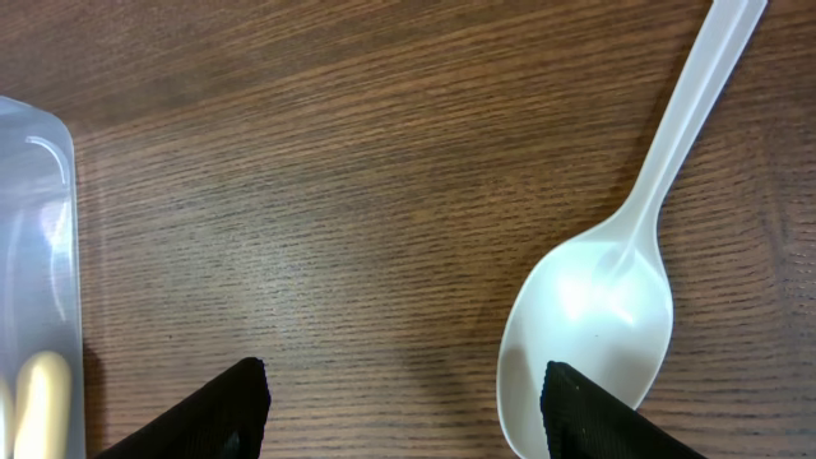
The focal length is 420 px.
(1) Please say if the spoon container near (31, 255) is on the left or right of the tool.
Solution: Left.
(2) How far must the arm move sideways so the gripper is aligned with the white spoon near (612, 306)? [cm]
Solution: 5.5 centimetres right.
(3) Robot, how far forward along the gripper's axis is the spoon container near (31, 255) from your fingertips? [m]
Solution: 0.075 metres.
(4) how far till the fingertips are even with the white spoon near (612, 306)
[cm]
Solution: 1.8 centimetres.
